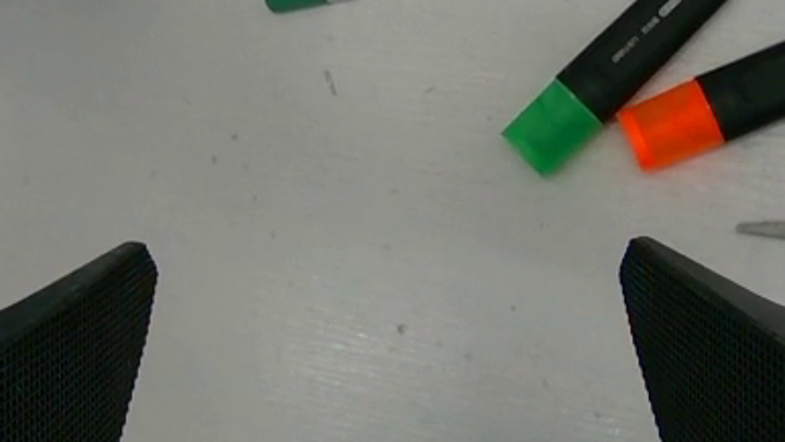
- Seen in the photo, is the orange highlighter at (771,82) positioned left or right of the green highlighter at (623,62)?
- right
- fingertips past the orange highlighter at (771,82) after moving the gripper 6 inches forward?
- yes
